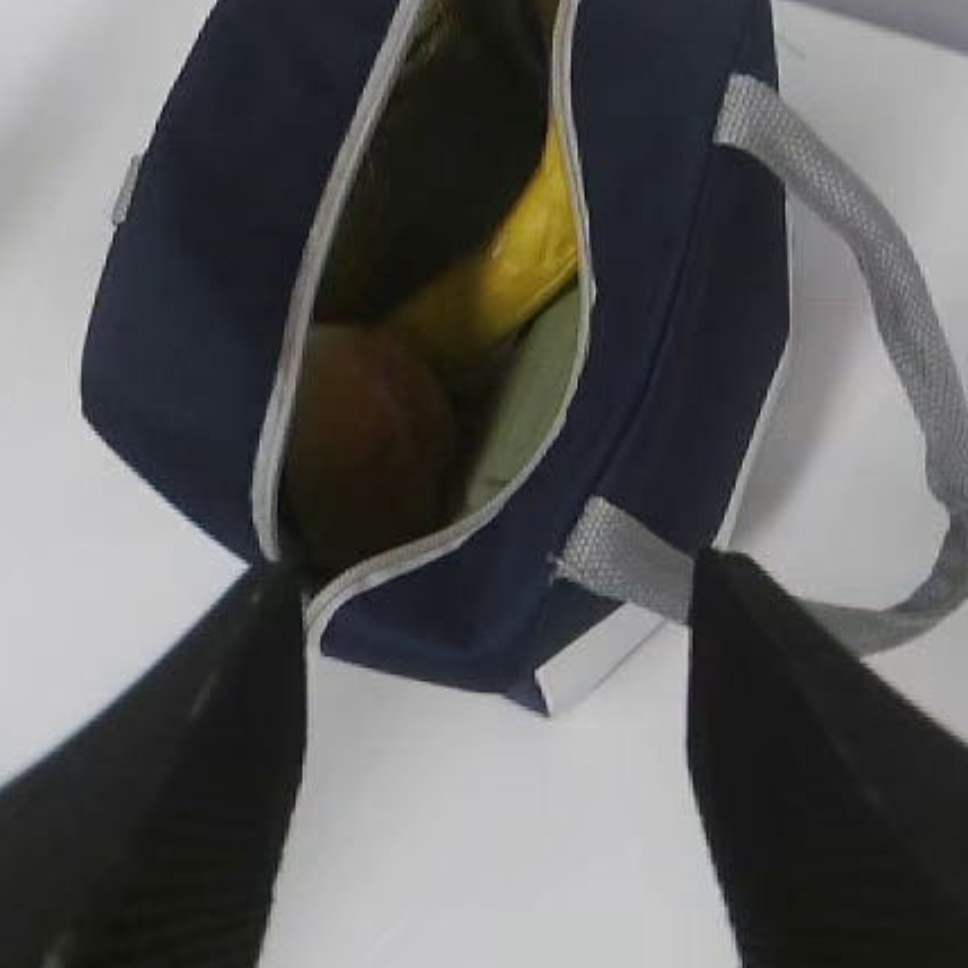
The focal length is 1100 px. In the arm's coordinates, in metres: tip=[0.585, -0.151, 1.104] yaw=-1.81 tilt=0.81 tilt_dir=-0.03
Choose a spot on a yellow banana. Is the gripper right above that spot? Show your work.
Yellow banana: pixel (513, 271)
Where the gripper would land: (664, 764)
Offset right in the image: about -0.042 m
Offset up in the image: about 0.180 m
Image right, in the arm's axes = (cos(yaw), sin(yaw)) = (cos(-1.81), sin(-1.81)) = (-0.237, -0.972)
Image up, in the arm's axes = (-sin(yaw), cos(yaw)) = (0.972, -0.237)
Move = offset right * image right + offset up * image up = -0.042 * (-0.237, -0.972) + 0.180 * (0.972, -0.237) = (0.185, -0.002) m
Goal = tip + move = (0.585, -0.151) + (0.185, -0.002) = (0.770, -0.153) m
Distance to move = sqrt(0.185^2 + (-0.002)^2) = 0.185 m
Lined up (within 0.02 m)? 0.185 >= 0.02, so no
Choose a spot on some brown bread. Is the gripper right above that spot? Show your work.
Brown bread: pixel (375, 427)
Where the gripper would land: (664, 764)
Offset right in the image: about -0.093 m
Offset up in the image: about 0.116 m
Image right, in the arm's axes = (cos(yaw), sin(yaw)) = (cos(-1.81), sin(-1.81)) = (-0.237, -0.972)
Image up, in the arm's axes = (-sin(yaw), cos(yaw)) = (0.972, -0.237)
Move = offset right * image right + offset up * image up = -0.093 * (-0.237, -0.972) + 0.116 * (0.972, -0.237) = (0.135, 0.063) m
Goal = tip + move = (0.585, -0.151) + (0.135, 0.063) = (0.720, -0.088) m
Distance to move = sqrt(0.135^2 + 0.063^2) = 0.149 m
Lined up (within 0.02 m)? 0.149 >= 0.02, so no
